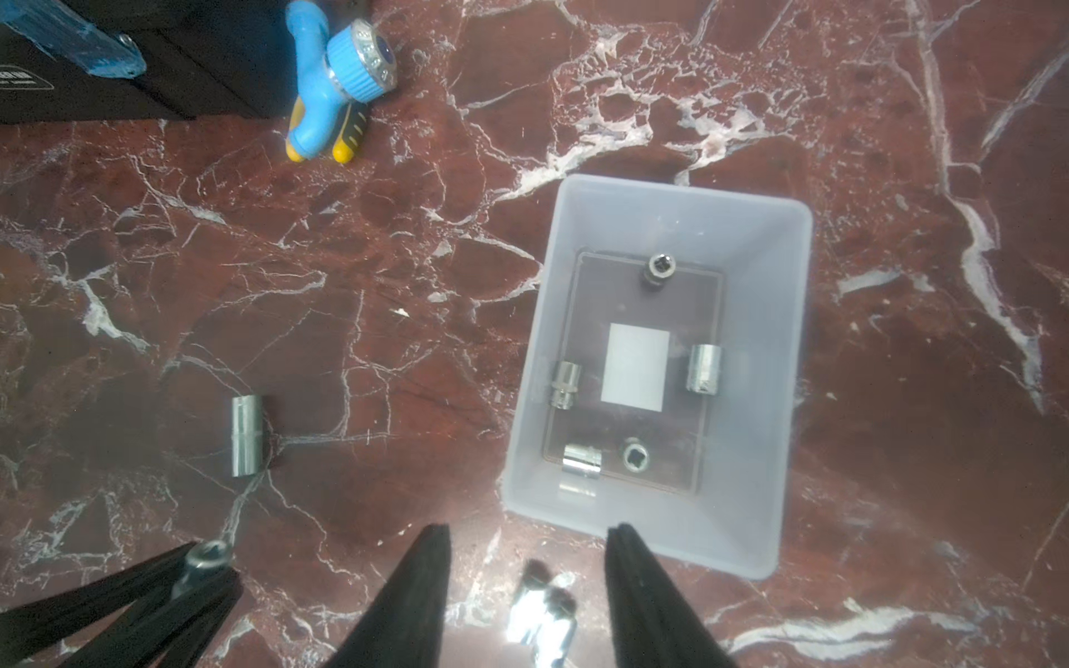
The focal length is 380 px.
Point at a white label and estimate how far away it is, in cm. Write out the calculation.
Position in the image: (636, 355)
Opposite edges: (630, 406), (641, 327)
Apparent size = sqrt((641 - 630)^2 + (406 - 327)^2) = 80 px
Physical size ≈ 4.5 cm
Depth = focal length * physical size / apparent size = 380 * 4.5 / 80 = 21.4 cm
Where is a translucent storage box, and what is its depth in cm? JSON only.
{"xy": [688, 309], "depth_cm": 23.0}
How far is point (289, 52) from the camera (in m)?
0.27
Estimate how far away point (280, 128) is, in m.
0.29
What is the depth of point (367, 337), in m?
0.26
